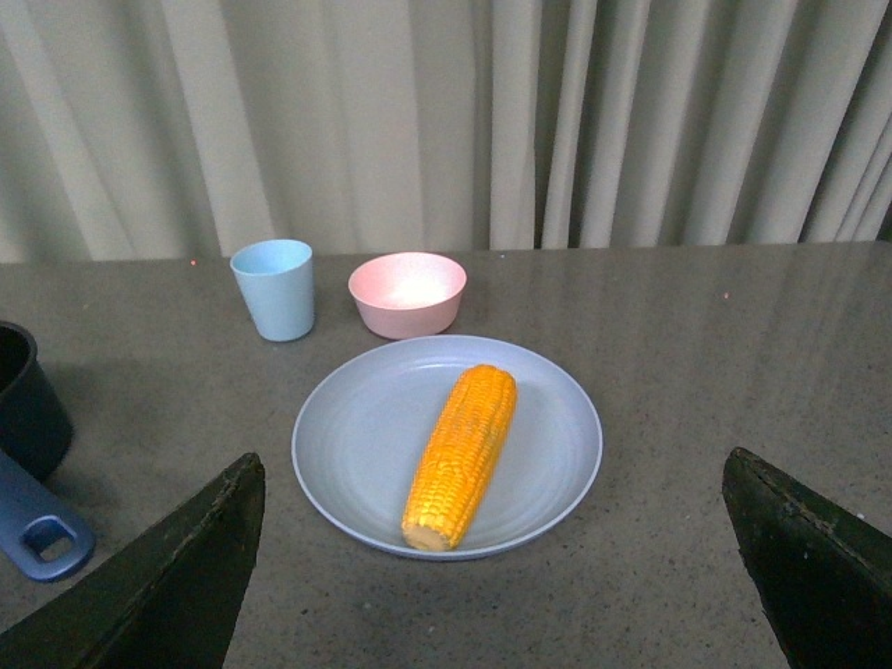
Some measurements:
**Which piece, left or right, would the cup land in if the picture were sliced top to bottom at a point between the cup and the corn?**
left

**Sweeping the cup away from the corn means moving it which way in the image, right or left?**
left

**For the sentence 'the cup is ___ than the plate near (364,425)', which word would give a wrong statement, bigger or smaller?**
bigger

